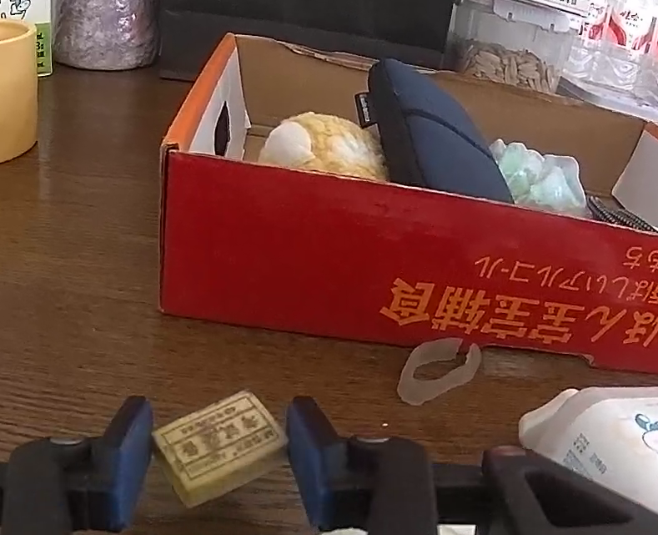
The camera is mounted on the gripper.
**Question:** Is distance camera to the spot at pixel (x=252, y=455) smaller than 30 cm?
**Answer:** Yes

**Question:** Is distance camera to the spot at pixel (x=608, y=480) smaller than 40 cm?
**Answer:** Yes

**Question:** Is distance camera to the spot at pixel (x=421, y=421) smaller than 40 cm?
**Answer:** Yes

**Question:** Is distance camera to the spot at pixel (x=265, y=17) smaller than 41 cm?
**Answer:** No

